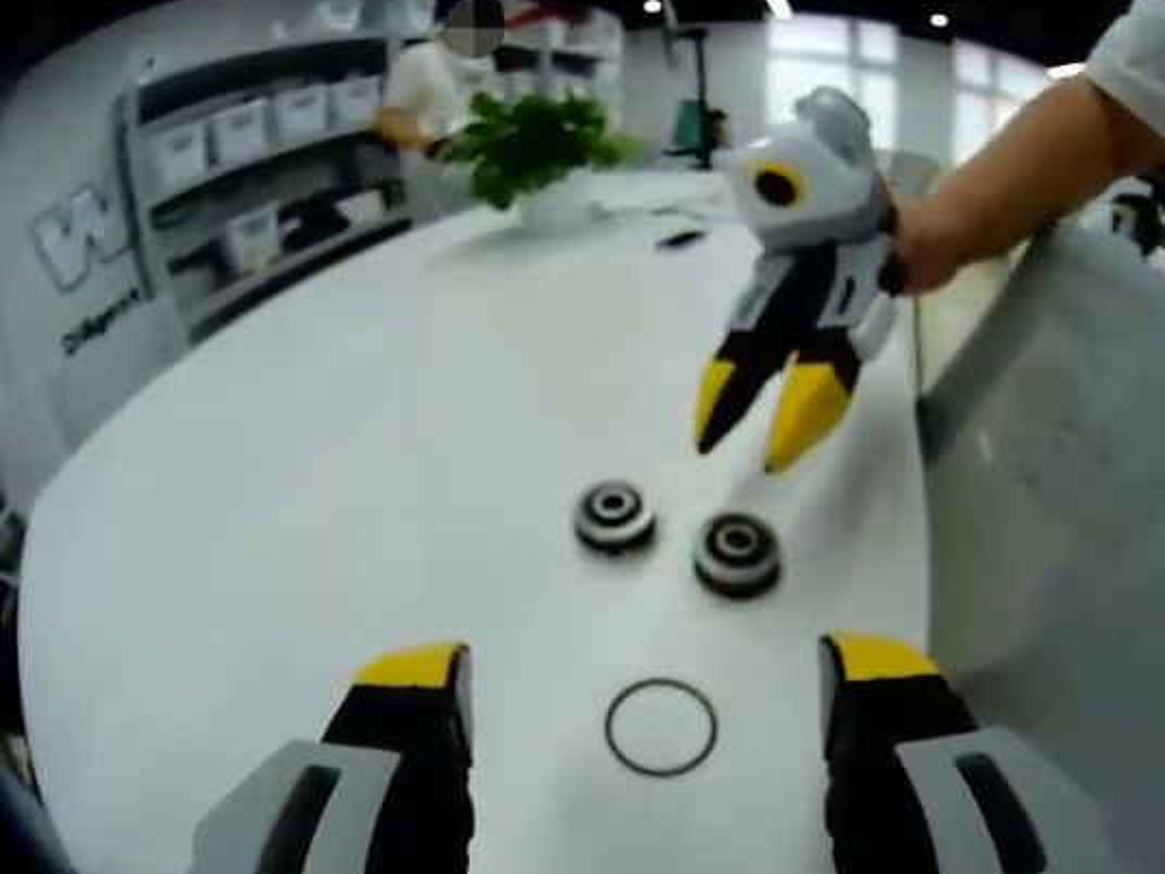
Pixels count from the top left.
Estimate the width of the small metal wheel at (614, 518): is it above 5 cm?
No.
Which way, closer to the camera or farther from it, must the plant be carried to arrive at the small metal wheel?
Closer.
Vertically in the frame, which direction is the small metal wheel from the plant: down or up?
Down.
